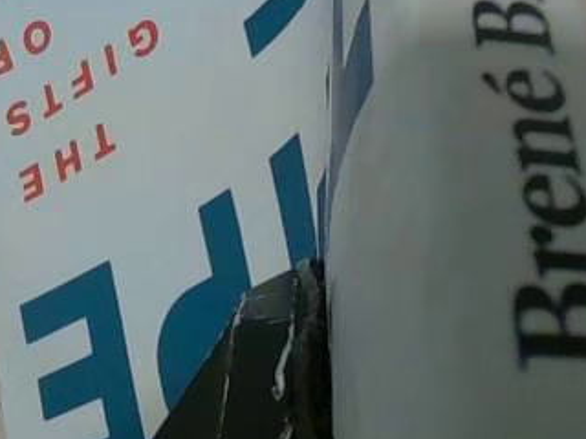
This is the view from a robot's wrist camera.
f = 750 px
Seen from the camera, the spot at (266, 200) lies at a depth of 4.4 in.
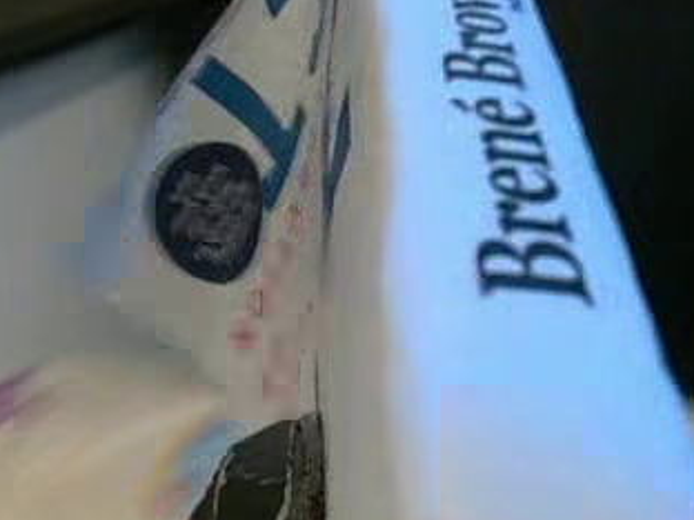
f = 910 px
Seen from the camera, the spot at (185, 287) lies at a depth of 6.5 in.
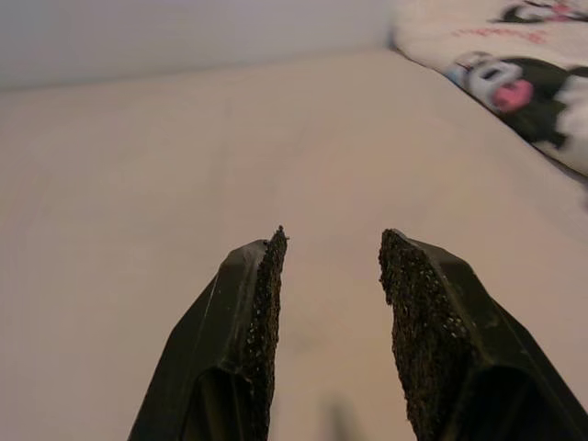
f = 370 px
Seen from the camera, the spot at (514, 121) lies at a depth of 15.5 in.
